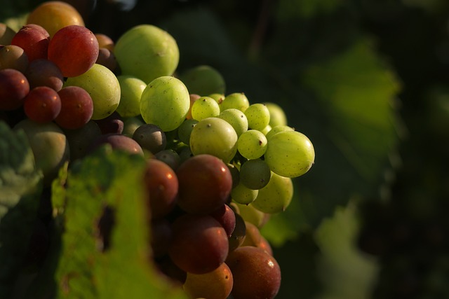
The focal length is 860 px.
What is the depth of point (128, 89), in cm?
22.1
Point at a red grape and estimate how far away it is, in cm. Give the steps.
Location: (74, 50)
Edge pixels: (69, 76), (77, 25)
Size in pixels = sqrt((77 - 69)^2 + (76 - 25)^2) = 52 px
Physical size ≈ 1.2 cm
Distance = focal length * physical size / size in pixels = 860 * 1.2 / 52 = 19.8 cm
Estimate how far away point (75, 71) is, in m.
0.205
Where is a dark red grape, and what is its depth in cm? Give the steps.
Location: (203, 184)
Edge pixels: (195, 213), (211, 155)
Size in pixels = sqrt((211 - 195)^2 + (213 - 155)^2) = 60 px
Physical size ≈ 1.3 cm
Distance = focal length * physical size / size in pixels = 860 * 1.3 / 60 = 18.6 cm
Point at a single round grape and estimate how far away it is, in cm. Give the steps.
Location: (146, 52)
Edge pixels: (114, 46), (178, 59)
Size in pixels = sqrt((178 - 114)^2 + (59 - 46)^2) = 65 px
Physical size ≈ 1.8 cm
Distance = focal length * physical size / size in pixels = 860 * 1.8 / 65 = 23.8 cm
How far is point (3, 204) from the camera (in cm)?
19.2
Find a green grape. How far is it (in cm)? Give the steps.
Location: (99, 89)
Edge pixels: (87, 71), (113, 111)
Size in pixels = sqrt((113 - 87)^2 + (111 - 71)^2) = 48 px
Physical size ≈ 1.2 cm
Distance = focal length * physical size / size in pixels = 860 * 1.2 / 48 = 21.5 cm
